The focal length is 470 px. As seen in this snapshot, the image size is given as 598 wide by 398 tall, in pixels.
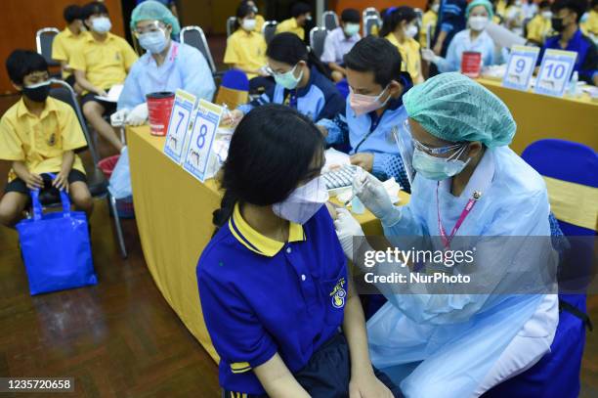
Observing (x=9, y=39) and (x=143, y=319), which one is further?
(x=9, y=39)

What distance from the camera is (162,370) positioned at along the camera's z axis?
1927 mm

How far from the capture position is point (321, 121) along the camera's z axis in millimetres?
2285

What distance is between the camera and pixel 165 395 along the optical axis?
1806mm

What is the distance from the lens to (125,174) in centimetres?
272

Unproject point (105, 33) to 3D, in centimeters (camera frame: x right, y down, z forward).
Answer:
(-168, -143, 407)

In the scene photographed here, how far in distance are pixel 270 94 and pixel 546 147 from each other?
5.10 ft

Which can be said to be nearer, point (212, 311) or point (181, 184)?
point (212, 311)

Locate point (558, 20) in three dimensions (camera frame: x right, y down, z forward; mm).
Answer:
(2181, -1504, 3947)

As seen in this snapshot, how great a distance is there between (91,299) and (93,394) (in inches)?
26.3

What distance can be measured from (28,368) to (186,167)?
1.07m

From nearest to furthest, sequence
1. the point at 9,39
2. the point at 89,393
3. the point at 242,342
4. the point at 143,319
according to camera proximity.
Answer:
the point at 242,342 → the point at 89,393 → the point at 143,319 → the point at 9,39

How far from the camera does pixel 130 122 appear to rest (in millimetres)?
2477

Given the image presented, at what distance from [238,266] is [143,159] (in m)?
1.50

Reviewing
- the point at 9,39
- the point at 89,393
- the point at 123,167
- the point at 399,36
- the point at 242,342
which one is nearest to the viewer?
the point at 242,342

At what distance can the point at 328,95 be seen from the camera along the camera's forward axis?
2422 millimetres

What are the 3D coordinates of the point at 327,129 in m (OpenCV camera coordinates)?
(0.14, -0.33, 2.24)

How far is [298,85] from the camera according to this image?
2.44m

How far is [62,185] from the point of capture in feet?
8.21

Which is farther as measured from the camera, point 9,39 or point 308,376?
point 9,39

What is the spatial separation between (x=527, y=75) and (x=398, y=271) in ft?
8.86

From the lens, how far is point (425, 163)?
123 centimetres

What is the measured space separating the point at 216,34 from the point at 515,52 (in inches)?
384
